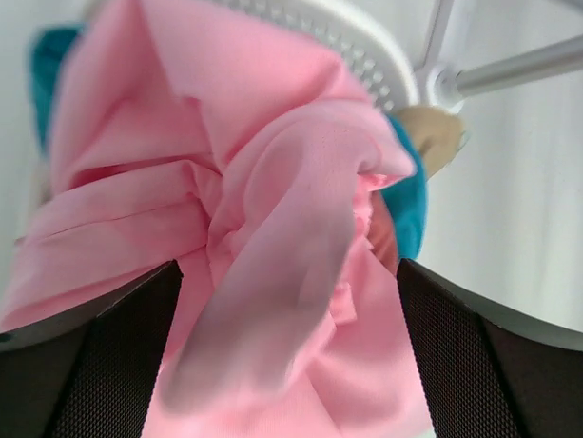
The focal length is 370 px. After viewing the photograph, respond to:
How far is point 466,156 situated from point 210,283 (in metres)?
0.35

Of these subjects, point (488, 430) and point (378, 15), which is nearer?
point (488, 430)

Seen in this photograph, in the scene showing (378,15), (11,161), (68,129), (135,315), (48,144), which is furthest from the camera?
(378,15)

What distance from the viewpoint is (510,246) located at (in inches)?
17.72

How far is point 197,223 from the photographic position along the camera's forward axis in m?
0.18

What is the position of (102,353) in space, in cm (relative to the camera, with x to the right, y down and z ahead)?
(-4.5, 3.2, 8.8)

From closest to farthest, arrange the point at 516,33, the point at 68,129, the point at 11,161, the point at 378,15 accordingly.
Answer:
the point at 68,129
the point at 11,161
the point at 378,15
the point at 516,33

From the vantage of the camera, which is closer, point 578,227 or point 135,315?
point 135,315

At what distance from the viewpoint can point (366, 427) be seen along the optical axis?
0.19m

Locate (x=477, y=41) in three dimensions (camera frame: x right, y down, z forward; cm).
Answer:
(20.9, -19.9, 41.5)

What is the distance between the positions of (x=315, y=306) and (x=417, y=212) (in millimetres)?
162

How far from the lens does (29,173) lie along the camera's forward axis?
0.846ft

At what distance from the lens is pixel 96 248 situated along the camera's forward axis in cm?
16.2

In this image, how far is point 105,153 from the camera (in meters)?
0.17

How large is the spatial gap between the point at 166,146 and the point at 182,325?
83mm

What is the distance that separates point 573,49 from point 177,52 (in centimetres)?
27.6

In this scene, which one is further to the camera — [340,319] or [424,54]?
[424,54]

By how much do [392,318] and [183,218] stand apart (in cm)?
11.7

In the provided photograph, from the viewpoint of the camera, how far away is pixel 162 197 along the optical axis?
17.5cm

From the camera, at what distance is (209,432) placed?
0.17m

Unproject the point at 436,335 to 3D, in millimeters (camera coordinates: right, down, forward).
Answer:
(43, 34, 109)

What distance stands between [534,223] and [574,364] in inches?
19.19

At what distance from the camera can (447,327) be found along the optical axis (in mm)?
101
